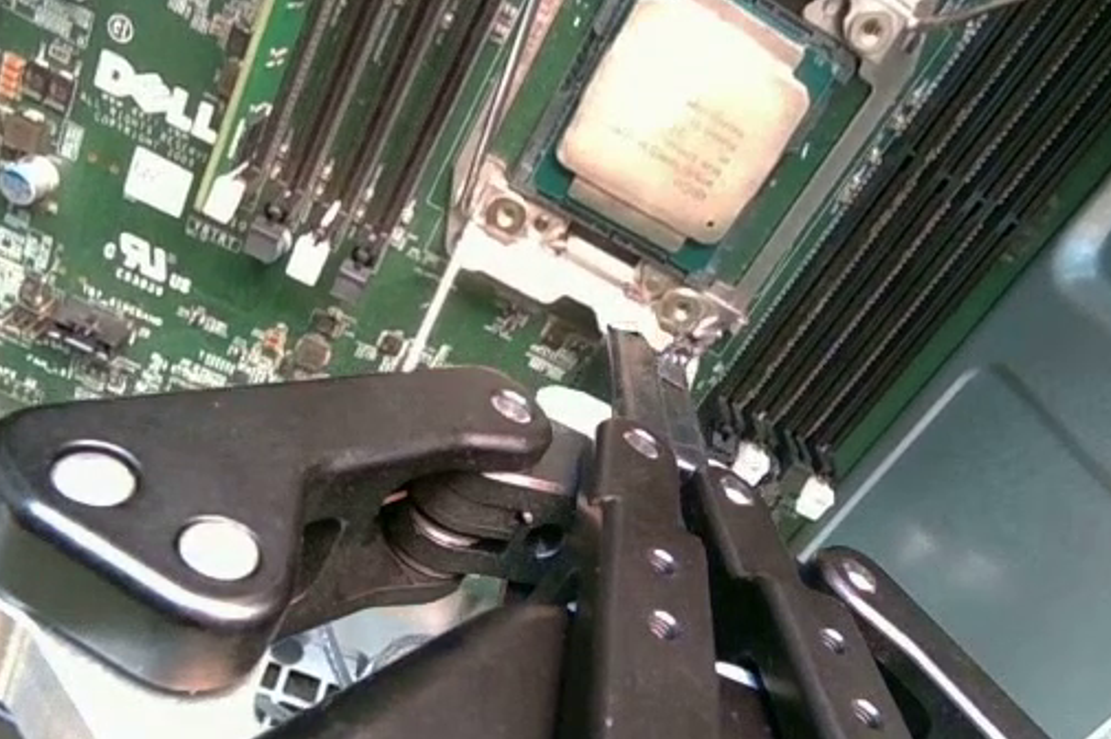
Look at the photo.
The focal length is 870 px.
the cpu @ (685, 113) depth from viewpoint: 18 centimeters.
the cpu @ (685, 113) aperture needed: 4 centimeters.
